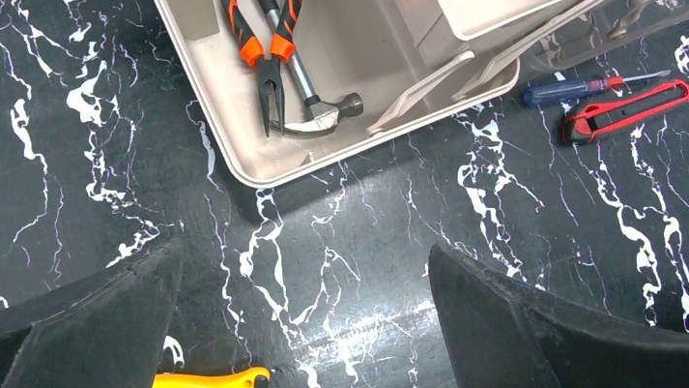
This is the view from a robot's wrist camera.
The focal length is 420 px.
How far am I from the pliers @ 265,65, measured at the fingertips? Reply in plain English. The pliers @ 265,65 is located 24.2 cm from the end effector's fingertips.
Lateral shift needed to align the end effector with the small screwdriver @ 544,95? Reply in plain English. The TCP must translate sideways to align with the small screwdriver @ 544,95, by 22.8 cm right.
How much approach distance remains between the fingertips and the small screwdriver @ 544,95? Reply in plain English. Ignoring sideways offset, the small screwdriver @ 544,95 is ahead of the fingertips along the tool axis by 25.2 cm.
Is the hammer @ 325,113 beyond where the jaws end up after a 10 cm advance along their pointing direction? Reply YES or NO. YES
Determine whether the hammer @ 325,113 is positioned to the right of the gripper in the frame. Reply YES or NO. YES
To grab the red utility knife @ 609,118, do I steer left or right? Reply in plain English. Horizontally, the red utility knife @ 609,118 is offset from the gripper to the right.
